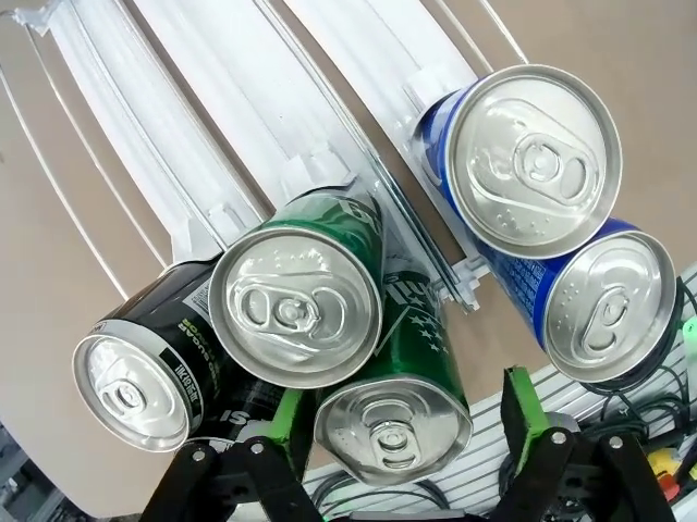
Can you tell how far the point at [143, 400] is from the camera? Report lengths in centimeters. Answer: I'd estimate 12.1cm.
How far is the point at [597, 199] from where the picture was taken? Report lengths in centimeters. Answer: It's 9.1cm away.
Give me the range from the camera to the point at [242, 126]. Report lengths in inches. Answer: Roughly 8.8in.
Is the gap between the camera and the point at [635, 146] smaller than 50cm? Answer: yep
